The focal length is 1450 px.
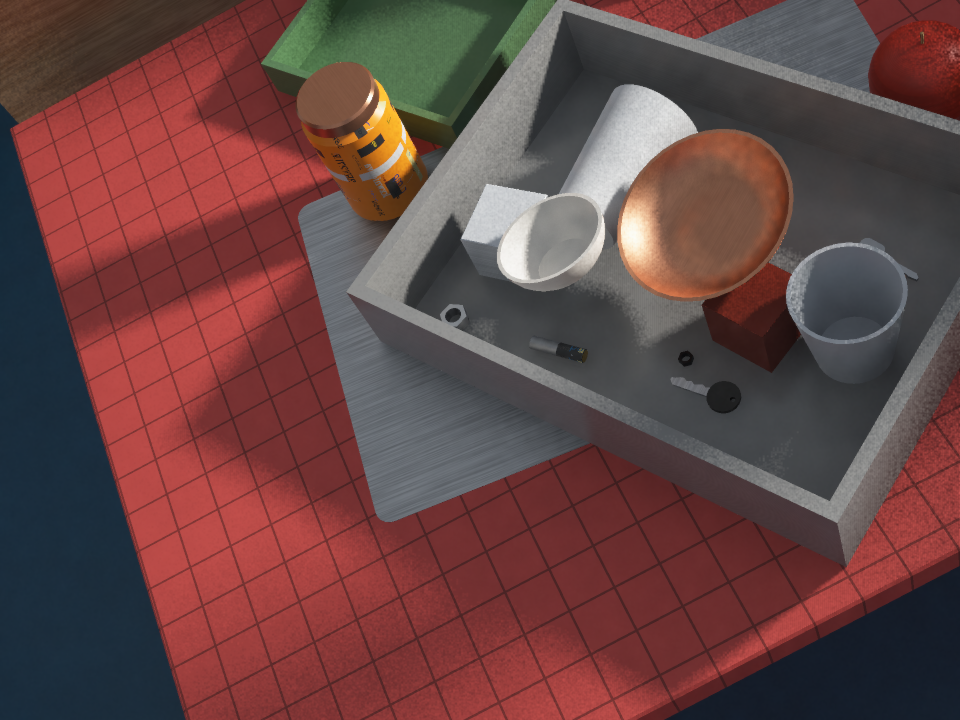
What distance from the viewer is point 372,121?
1.101m

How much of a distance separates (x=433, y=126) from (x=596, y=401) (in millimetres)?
333

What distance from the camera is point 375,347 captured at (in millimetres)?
1136

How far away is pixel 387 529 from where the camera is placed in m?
1.055

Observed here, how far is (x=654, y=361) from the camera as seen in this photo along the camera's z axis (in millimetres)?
1055

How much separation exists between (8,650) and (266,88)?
942 millimetres

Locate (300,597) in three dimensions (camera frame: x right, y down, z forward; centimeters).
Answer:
(-13.0, 17.2, 104.9)

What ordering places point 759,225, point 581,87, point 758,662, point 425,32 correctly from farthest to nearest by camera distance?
point 425,32, point 581,87, point 759,225, point 758,662

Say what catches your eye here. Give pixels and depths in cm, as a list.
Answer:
- cup (849, 309): 101.5 cm
- key (713, 394): 102.4 cm

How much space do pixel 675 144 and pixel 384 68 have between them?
0.339m

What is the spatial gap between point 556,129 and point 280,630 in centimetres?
45.8

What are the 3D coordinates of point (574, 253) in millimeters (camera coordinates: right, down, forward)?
(69, -77, 1054)

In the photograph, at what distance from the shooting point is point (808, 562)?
0.953 metres

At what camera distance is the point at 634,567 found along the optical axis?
3.235 ft

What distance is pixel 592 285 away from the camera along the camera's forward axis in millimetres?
1102

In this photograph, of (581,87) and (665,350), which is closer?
(665,350)

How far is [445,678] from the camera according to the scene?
98.7 cm

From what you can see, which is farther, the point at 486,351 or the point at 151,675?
the point at 151,675
